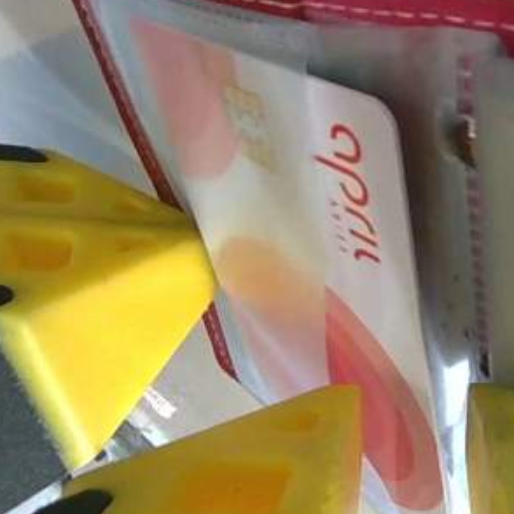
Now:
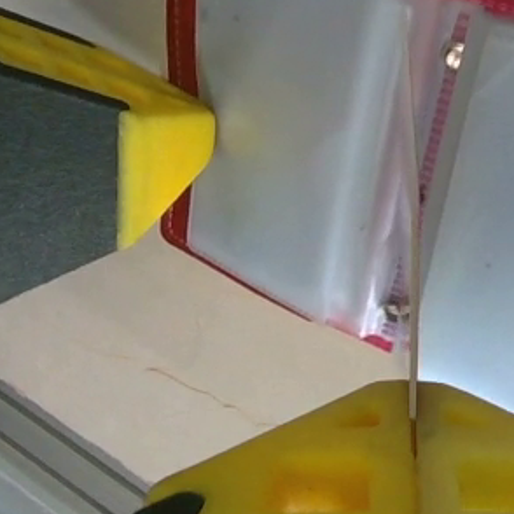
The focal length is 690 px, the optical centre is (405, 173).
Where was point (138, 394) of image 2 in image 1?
out of view
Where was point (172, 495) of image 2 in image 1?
on the gripper
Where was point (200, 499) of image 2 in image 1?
on the gripper
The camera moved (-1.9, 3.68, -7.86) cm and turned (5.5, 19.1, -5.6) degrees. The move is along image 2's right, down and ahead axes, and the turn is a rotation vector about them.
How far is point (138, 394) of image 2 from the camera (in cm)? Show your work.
In image 1: out of view, so can't triangulate
Estimated depth ≈ 25.3 cm
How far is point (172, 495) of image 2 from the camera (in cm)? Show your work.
In image 1: it moves with the camera, so can't triangulate
Estimated depth ≈ 6.3 cm
